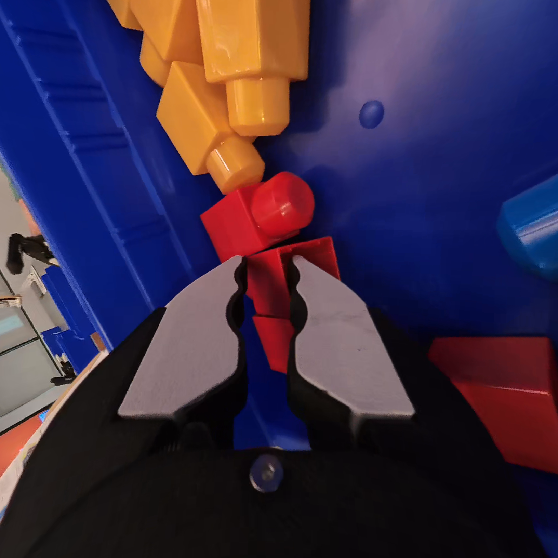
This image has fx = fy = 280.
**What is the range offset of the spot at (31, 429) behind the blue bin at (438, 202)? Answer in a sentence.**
The difference in camera distance, the spot at (31, 429) minus the blue bin at (438, 202), is 221.5 cm.

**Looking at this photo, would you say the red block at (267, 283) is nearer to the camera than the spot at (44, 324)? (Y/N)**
Y.

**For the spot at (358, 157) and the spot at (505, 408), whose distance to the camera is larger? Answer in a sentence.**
Of the spot at (358, 157) and the spot at (505, 408), the more remote from the camera is the spot at (358, 157).

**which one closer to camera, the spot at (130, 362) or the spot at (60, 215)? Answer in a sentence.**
The spot at (130, 362) and the spot at (60, 215) differ in depth, and the closer of them is the spot at (130, 362).

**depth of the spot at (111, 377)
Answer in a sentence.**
The spot at (111, 377) has a depth from the camera of 6.8 cm.

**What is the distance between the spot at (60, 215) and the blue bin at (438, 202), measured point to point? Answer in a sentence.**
The actual distance between the spot at (60, 215) and the blue bin at (438, 202) is close to 15.6 cm.

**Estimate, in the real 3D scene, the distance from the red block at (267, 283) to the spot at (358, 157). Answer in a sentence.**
The Euclidean distance from the red block at (267, 283) to the spot at (358, 157) measures 6.9 cm.

